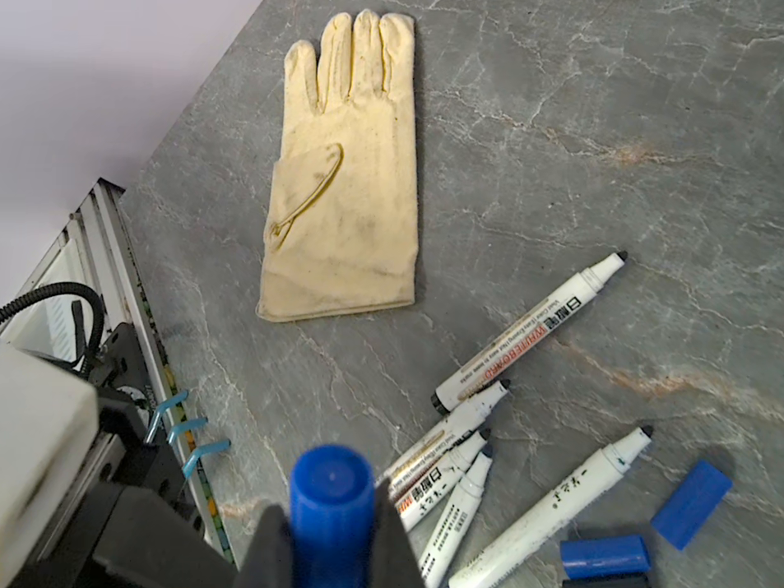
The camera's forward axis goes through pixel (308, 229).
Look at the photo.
<question>In the camera's frame, with x right, y down, z forward, what is the (x, y, z) position of the cream glove in mm?</question>
<answer>(15, -20, 410)</answer>
